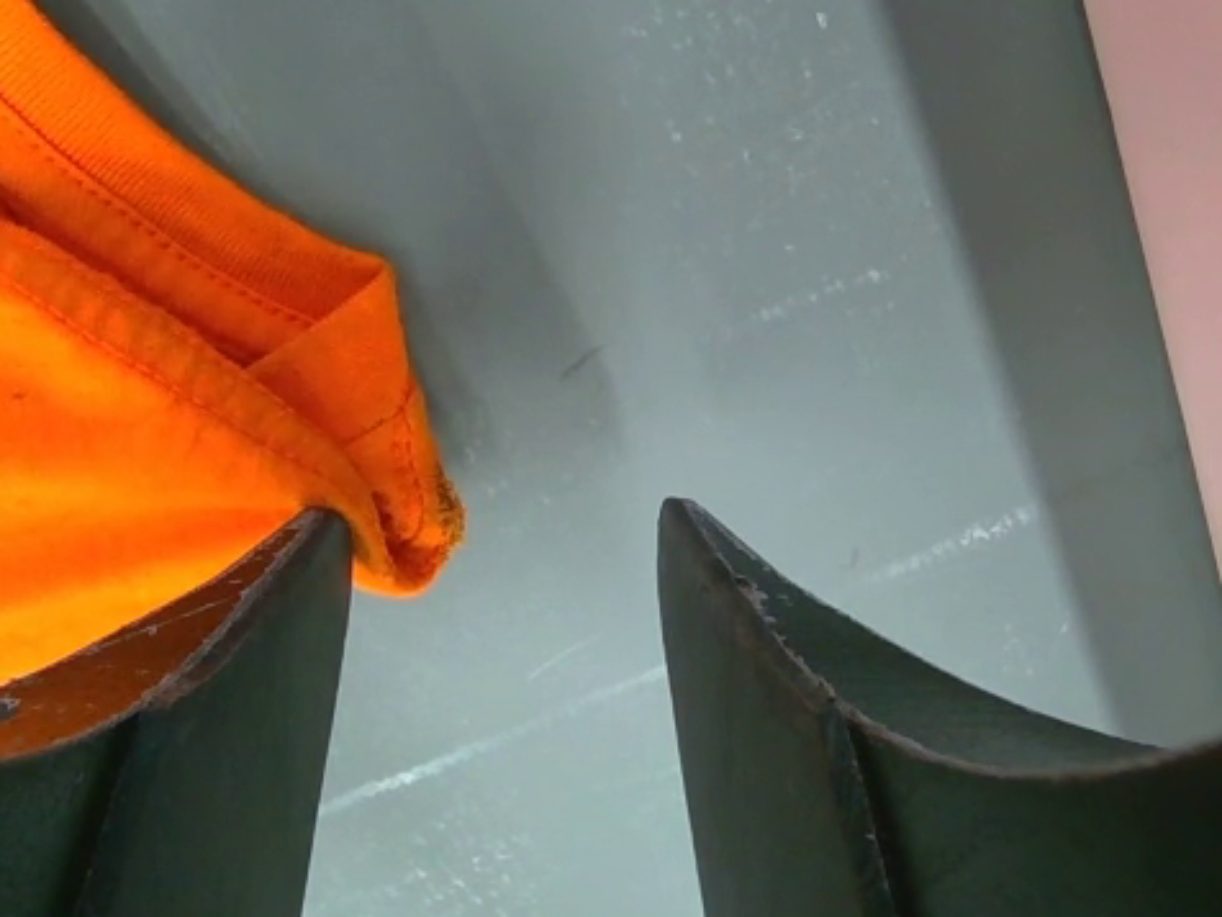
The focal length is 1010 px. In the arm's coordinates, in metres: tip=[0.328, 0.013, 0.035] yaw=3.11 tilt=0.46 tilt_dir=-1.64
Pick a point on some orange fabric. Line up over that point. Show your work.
Orange fabric: pixel (29, 373)
Going straight down, the gripper lands at: (502, 450)
Gap right in the image ≈ -0.065 m
Gap up in the image ≈ 0.023 m
Image right, in the arm's axes = (cos(yaw), sin(yaw)) = (cos(3.11), sin(3.11)) = (-1.000, 0.032)
Image up, in the arm's axes = (-sin(yaw), cos(yaw)) = (-0.032, -1.000)
Move = gap right × image right + gap up × image up = -0.065 × (-1.000, 0.032) + 0.023 × (-0.032, -1.000) = (0.064, -0.025) m
New position = tip + move = (0.328, 0.013) + (0.064, -0.025) = (0.392, -0.012) m
Distance to move = √(0.064² + (-0.025)²) = 0.069 m
Already lined up (within 0.02 m)? 0.069 ≥ 0.02, so no
